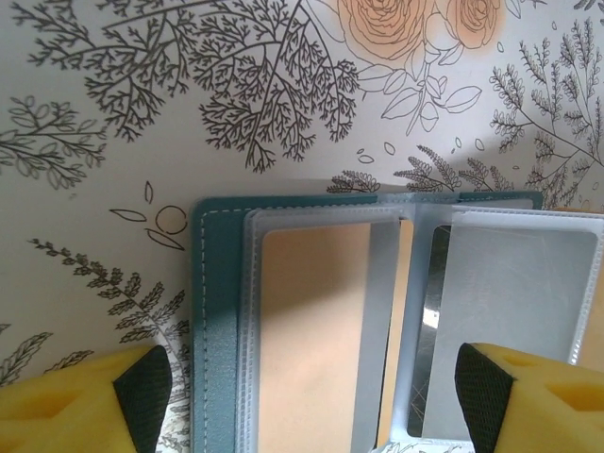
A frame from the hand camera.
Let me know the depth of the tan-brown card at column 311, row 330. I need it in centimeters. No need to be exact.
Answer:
About 11 cm.
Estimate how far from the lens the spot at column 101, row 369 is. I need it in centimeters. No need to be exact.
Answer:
Depth: 8 cm.
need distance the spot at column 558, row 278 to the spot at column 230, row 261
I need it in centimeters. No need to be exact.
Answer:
Straight line: 11 cm.
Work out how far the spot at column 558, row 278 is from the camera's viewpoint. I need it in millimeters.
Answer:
The spot at column 558, row 278 sits about 127 mm away.
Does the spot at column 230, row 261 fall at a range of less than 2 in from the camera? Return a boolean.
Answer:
false
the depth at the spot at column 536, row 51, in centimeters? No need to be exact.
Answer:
Its depth is about 15 cm.
